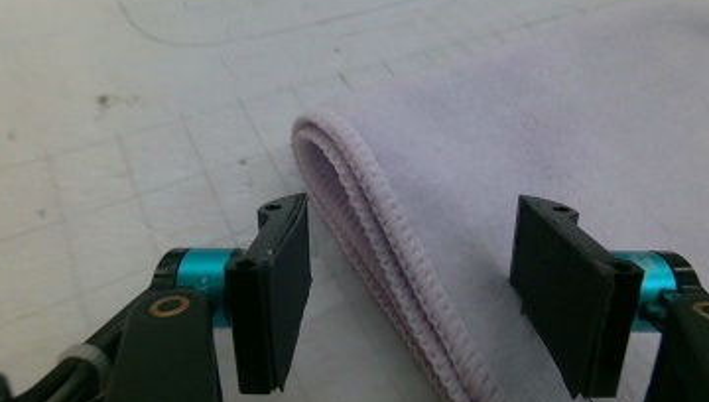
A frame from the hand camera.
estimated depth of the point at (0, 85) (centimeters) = 13.8
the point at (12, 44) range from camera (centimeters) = 15.0
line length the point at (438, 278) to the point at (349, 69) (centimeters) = 10.1
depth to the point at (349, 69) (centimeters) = 16.2
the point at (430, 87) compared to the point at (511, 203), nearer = point at (511, 203)
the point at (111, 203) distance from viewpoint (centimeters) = 12.0
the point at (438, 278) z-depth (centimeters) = 8.8
